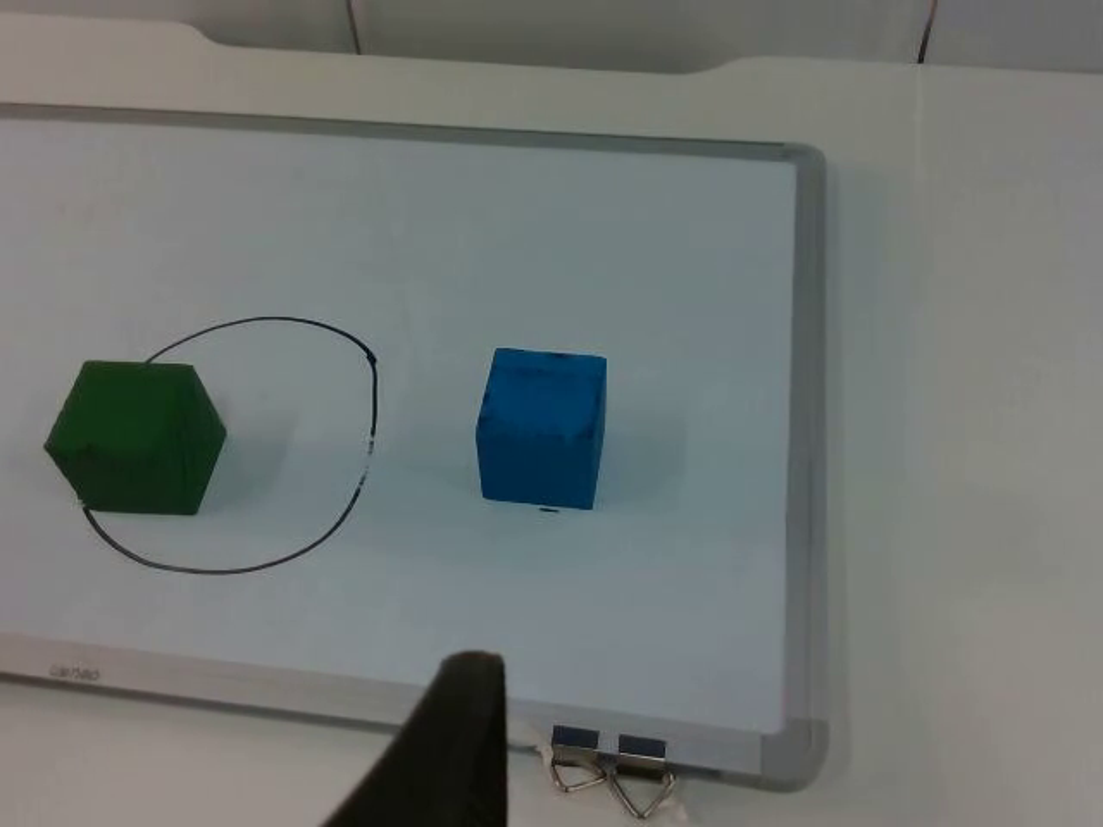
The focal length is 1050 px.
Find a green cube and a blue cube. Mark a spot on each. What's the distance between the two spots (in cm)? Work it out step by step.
Green cube: pixel (133, 441), depth ≈ 44.2 cm
Blue cube: pixel (542, 428), depth ≈ 43.5 cm
Gap across the image ≈ 17.1 cm
Depth gap = 44.2 - 43.5 = 0.7 cm
Distance = sqrt(gap across the image^2 + depth gap^2) = sqrt(17.1^2 + 0.7^2) = 17.1 cm
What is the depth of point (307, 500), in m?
0.482
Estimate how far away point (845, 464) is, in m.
0.487
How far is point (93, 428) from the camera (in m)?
0.448
